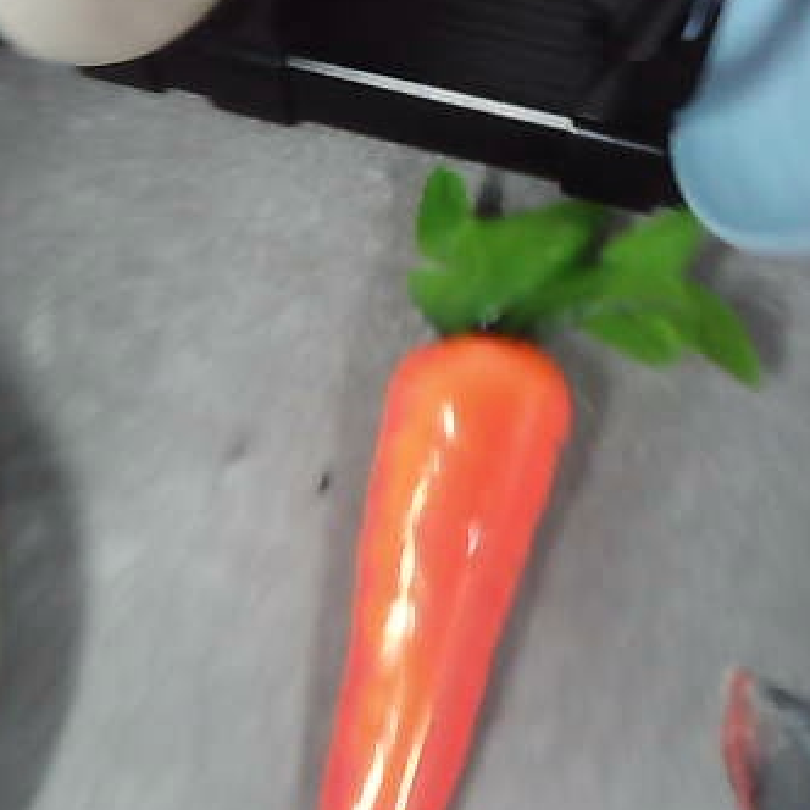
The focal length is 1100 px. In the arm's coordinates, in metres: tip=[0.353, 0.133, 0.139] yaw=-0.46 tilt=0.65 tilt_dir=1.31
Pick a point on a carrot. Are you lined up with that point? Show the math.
Carrot: at (428, 616)
Where the gripper would land if lowered straight down: (414, 737)
Offset right in the image ≈ 0.003 m
Offset up in the image ≈ 0.025 m
Image right, in the arm's axes = (cos(yaw), sin(yaw)) = (cos(-0.46), sin(-0.46)) = (0.896, -0.444)
Image up, in the arm's axes = (-sin(yaw), cos(yaw)) = (0.444, 0.896)
Move = offset right · image right + offset up · image up = 0.003 · (0.896, -0.444) + 0.025 · (0.444, 0.896) = (0.014, 0.021) m
Target = tip + move = (0.353, 0.133) + (0.014, 0.021) = (0.367, 0.154) m
Length of the move = √(0.014² + 0.021²) = 0.025 m
Lined up (within 0.02 m)? 0.025 ≥ 0.02, so no
